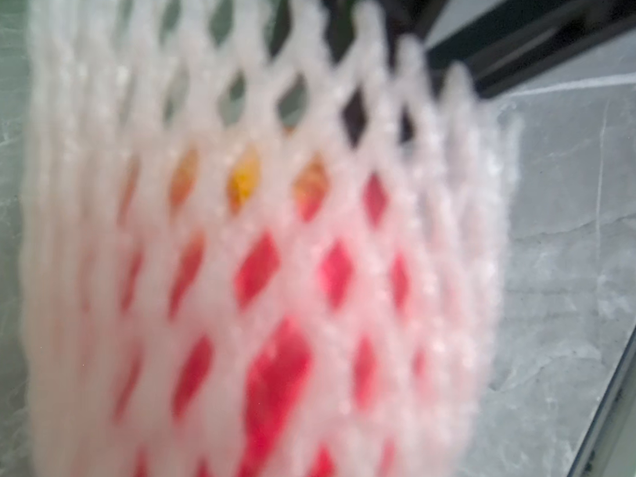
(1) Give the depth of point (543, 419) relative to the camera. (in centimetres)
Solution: 14.6 centimetres
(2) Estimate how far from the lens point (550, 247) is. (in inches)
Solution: 6.5 inches
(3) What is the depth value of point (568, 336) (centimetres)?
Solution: 15.7 centimetres
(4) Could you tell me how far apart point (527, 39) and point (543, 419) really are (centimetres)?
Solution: 12.4 centimetres
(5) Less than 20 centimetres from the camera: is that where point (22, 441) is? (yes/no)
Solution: Yes
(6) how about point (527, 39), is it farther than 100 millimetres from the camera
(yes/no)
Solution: No
